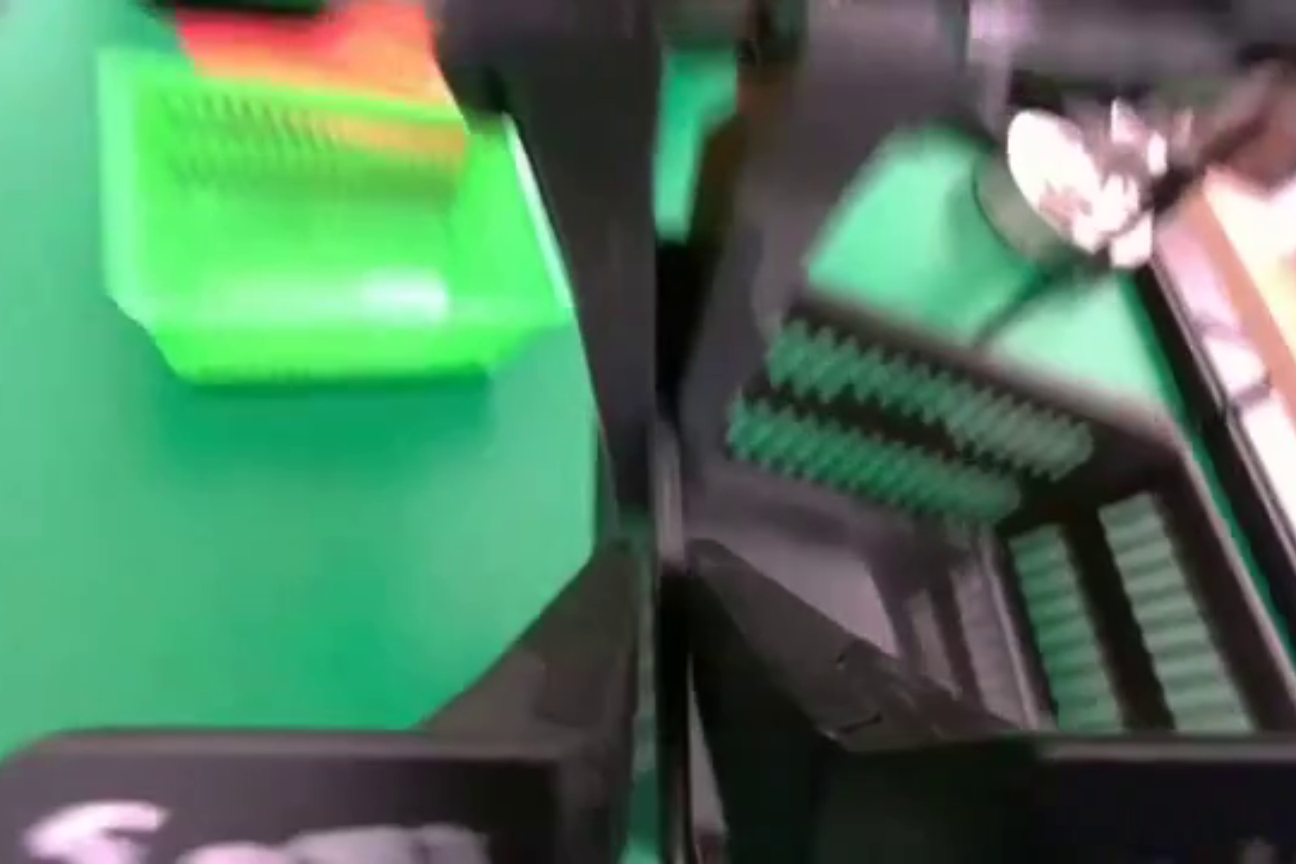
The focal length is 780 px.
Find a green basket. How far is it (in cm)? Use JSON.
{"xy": [330, 250], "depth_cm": 33.7}
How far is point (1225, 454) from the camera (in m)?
0.49
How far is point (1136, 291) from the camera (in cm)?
56.8
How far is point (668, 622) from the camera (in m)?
0.10
